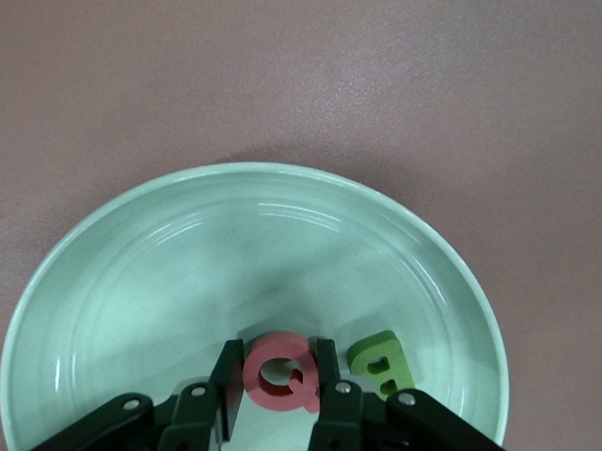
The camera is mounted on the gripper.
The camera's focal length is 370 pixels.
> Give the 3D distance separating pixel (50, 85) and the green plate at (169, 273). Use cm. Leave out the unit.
8.9
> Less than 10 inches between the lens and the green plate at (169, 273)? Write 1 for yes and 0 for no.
1
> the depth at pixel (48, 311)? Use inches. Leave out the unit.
5.6
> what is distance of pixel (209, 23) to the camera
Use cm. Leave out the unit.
14.0
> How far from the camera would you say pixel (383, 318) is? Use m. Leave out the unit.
0.157
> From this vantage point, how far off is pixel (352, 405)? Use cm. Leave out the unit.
10.7
